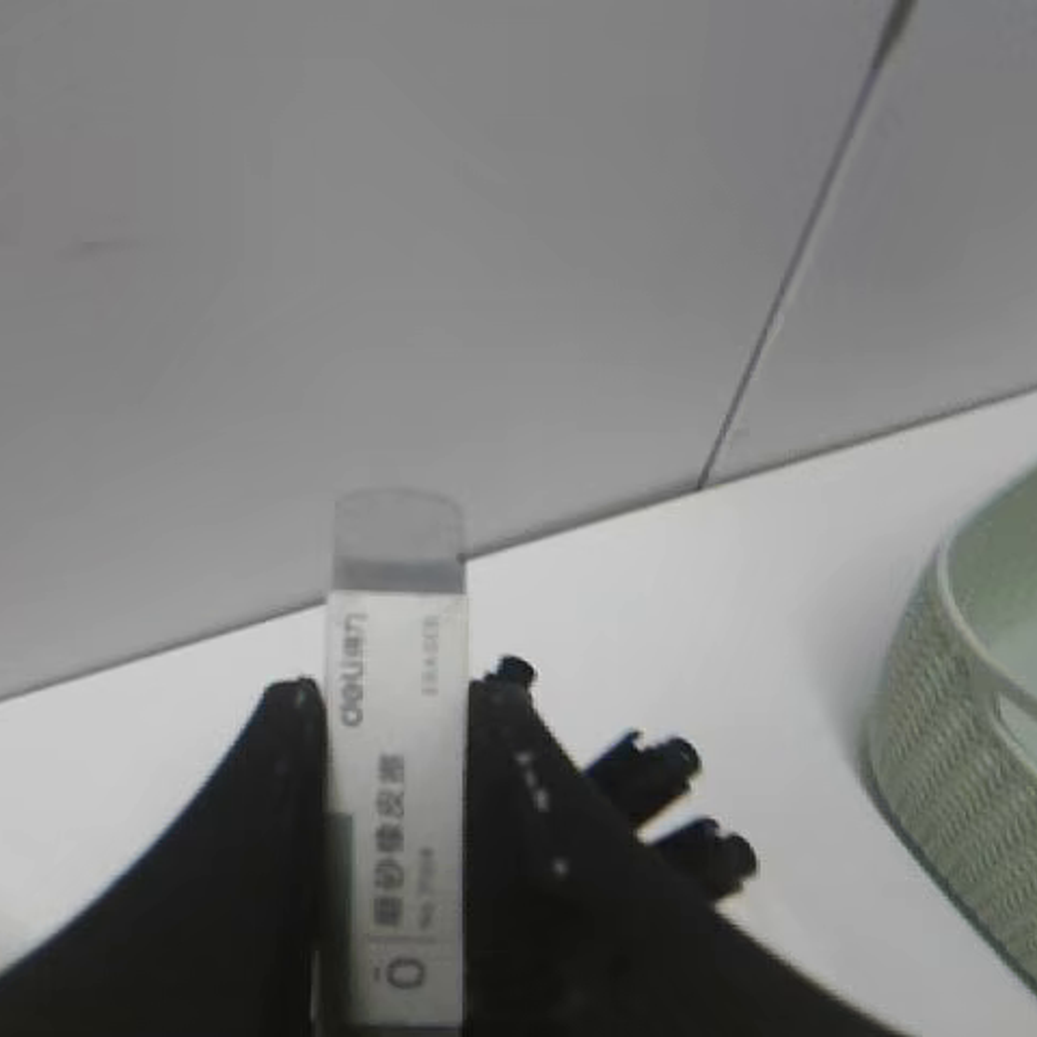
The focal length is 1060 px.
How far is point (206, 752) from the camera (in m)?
0.32
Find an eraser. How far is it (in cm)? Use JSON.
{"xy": [396, 757], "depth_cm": 10.3}
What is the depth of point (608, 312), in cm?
31.2
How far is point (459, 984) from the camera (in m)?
0.10
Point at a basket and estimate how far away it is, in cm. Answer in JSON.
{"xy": [975, 737], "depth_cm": 26.2}
